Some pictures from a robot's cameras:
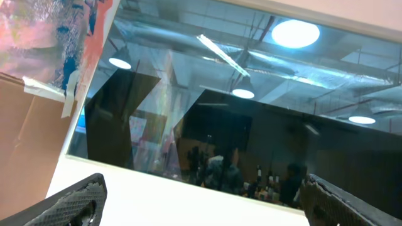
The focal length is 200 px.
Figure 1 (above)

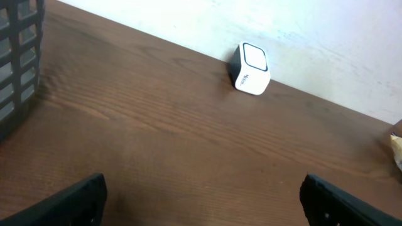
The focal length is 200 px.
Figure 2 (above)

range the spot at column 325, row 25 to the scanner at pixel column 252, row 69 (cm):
28.8
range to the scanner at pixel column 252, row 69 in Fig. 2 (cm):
49.8
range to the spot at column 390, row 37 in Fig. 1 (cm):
98.7
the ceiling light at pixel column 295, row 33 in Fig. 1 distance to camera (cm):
97.5
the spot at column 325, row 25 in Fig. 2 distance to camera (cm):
58.2
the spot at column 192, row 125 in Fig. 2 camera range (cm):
35.9
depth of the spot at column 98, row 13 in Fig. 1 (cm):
85.5
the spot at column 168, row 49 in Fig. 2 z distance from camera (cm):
53.4
